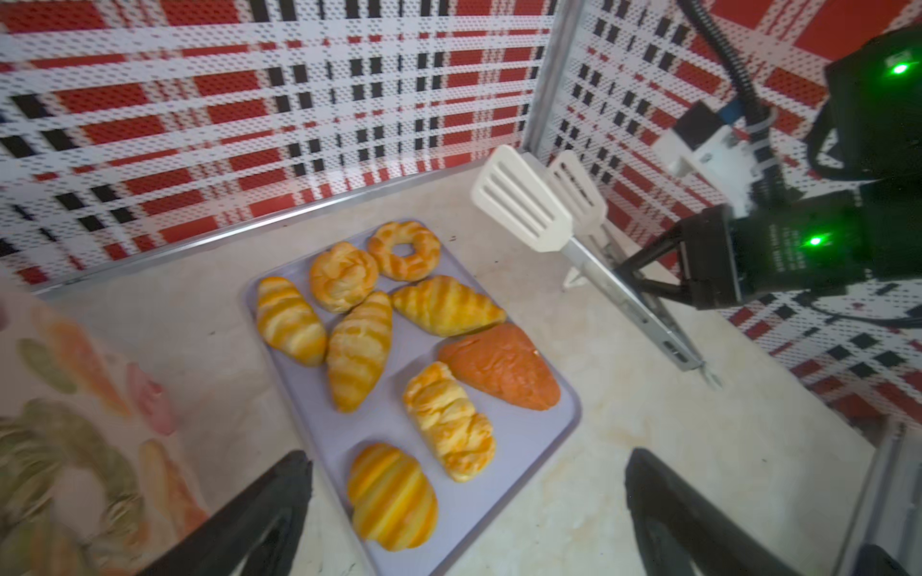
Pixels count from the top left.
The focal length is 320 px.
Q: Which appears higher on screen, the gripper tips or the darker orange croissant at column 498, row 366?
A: the darker orange croissant at column 498, row 366
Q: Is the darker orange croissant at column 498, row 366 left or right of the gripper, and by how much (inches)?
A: right 1.5
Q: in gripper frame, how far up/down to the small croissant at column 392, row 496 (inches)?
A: down 7.3
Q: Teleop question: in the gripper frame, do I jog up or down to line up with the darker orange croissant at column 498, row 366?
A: down
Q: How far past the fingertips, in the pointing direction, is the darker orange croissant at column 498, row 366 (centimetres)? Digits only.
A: 22.3
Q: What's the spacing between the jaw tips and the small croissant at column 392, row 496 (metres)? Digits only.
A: 0.224
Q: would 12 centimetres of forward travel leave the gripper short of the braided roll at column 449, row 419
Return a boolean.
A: true
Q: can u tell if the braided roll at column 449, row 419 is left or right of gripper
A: left
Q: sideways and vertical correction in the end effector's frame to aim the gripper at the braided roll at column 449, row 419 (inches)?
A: left 0.6 / down 6.6
